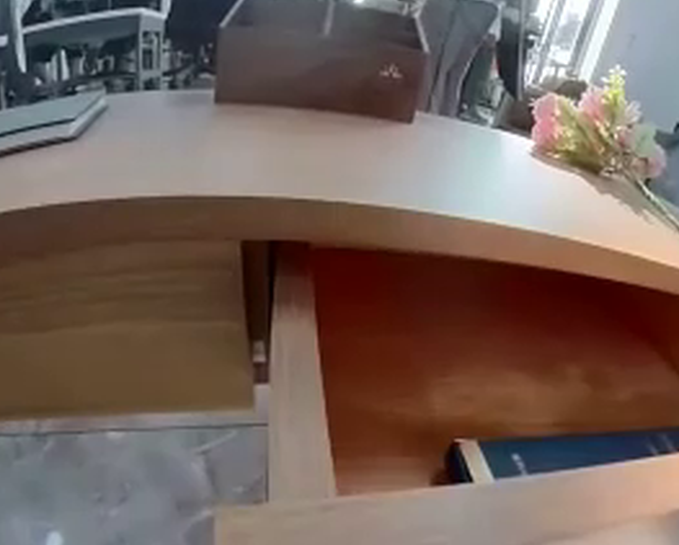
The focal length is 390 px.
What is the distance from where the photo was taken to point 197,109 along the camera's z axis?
0.34 m

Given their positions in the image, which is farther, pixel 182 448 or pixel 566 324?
pixel 182 448

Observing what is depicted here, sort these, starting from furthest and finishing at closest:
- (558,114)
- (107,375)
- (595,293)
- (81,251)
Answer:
(558,114) > (595,293) > (107,375) > (81,251)

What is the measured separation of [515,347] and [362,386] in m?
0.08

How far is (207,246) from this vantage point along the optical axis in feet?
0.56

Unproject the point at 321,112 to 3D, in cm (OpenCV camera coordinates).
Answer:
(-1.9, -14.9, 38.1)

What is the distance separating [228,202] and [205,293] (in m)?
0.06

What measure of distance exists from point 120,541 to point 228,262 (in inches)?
17.96

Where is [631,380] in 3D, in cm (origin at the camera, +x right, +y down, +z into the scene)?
(20.0, 6.2, 21.4)

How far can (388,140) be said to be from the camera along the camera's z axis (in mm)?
276

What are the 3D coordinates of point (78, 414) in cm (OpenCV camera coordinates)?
(-15.6, 7.0, 20.6)

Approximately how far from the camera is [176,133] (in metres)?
0.24

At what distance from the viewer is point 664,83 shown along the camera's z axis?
246.1cm

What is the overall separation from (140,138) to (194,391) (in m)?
0.14

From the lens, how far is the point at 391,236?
0.14 metres

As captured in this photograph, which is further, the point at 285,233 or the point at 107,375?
the point at 107,375

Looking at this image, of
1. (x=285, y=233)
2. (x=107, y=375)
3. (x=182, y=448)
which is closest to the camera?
(x=285, y=233)

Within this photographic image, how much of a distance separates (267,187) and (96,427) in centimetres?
59.7

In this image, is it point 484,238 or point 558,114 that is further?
point 558,114

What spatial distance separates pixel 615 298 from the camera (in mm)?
325

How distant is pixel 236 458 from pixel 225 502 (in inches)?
2.88

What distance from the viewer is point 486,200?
0.18m

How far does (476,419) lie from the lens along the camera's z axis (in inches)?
5.43
